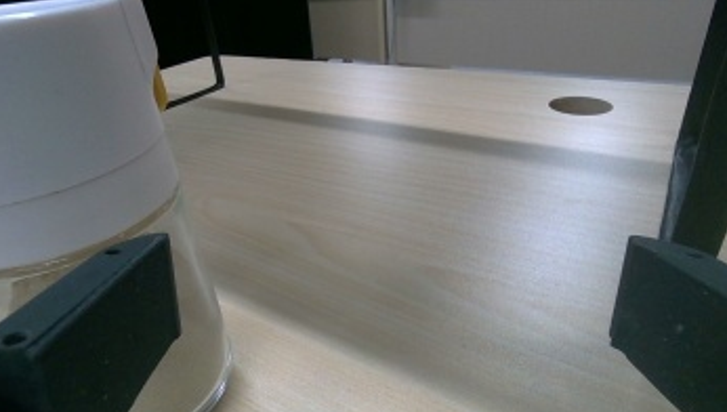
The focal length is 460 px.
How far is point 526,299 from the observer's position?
0.739 feet

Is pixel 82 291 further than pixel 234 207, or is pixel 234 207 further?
pixel 234 207

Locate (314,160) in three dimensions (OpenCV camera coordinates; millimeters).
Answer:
(-41, -37, 378)

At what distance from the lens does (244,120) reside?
18.44 inches

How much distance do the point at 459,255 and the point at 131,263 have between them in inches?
8.02

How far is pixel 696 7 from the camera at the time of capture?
4.247 feet

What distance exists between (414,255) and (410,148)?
151 millimetres

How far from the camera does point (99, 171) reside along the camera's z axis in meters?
0.112

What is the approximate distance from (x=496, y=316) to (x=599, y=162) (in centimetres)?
19.1

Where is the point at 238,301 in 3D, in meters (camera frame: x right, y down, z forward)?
(-0.065, 0.049, 0.233)

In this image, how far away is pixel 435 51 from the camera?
1690 mm

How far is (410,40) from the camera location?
5.615 feet

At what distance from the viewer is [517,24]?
152.9cm

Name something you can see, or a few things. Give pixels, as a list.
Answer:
- white-capped jar (66, 194)

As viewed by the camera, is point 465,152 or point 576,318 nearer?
point 576,318

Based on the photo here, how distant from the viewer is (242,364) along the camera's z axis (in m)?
0.198

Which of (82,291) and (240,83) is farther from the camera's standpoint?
(240,83)

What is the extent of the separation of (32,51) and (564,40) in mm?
1643
